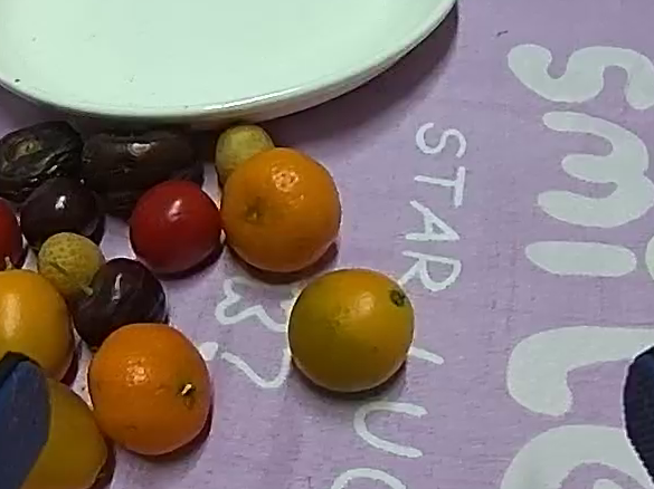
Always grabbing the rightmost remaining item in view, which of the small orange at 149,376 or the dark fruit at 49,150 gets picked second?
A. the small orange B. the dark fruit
B
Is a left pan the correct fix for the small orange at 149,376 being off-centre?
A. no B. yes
B
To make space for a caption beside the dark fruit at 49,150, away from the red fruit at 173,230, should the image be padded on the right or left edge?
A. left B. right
A
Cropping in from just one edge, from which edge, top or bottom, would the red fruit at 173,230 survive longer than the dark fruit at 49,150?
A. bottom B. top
B
